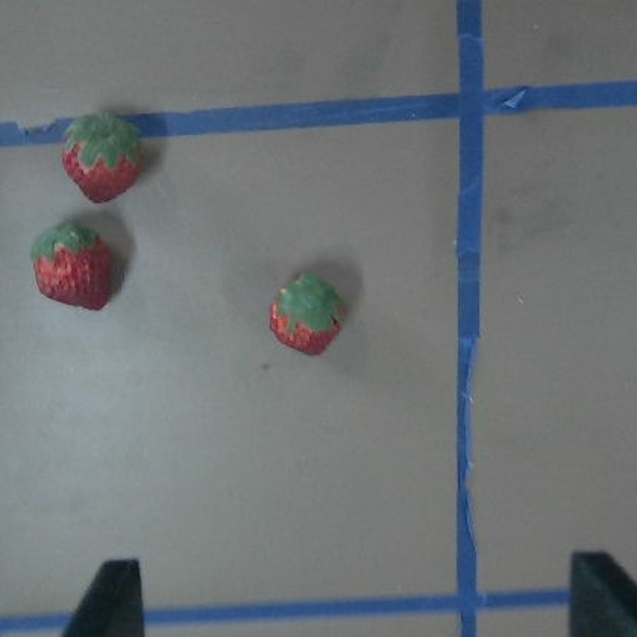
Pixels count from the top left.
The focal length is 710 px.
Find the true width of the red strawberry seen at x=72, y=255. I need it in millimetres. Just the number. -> 30
